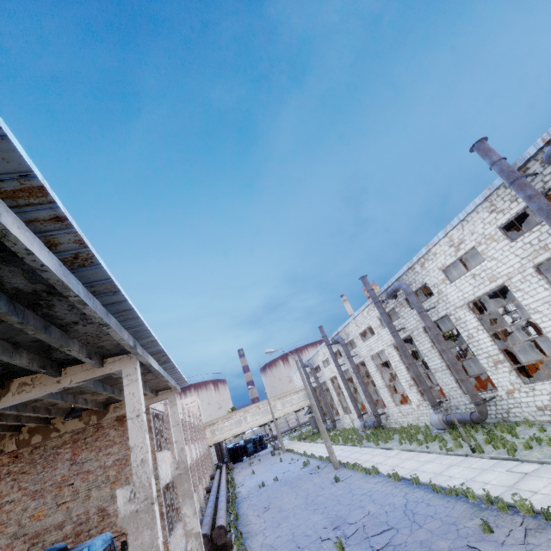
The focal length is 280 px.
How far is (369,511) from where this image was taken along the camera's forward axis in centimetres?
1239

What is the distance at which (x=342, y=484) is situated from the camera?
57.0 feet

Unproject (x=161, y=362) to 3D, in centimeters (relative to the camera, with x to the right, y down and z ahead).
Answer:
(-404, 310, 976)

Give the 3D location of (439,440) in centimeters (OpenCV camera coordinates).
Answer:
(1052, 1058, 1767)

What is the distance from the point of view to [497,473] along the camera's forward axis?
11.3 meters

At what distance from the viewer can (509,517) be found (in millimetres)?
8391

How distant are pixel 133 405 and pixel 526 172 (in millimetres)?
18555

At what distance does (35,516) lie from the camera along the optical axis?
450 inches

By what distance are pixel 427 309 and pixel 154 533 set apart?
19270mm

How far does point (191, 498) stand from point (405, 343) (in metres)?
45.8

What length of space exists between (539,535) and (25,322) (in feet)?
43.1

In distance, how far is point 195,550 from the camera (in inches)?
437

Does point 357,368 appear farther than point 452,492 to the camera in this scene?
Yes

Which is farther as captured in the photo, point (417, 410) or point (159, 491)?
point (417, 410)

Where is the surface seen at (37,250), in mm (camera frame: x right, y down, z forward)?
(-2967, -317, 3434)

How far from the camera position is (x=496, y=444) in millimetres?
13445

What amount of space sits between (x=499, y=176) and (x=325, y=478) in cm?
2185

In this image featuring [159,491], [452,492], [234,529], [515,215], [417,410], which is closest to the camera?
[452,492]

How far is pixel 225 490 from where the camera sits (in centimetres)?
2355

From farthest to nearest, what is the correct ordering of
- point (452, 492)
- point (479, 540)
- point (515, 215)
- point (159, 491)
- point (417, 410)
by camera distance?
point (417, 410), point (515, 215), point (159, 491), point (452, 492), point (479, 540)

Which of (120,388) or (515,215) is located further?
(515,215)

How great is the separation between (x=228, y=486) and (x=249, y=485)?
13.5ft

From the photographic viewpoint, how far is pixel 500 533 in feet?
26.1
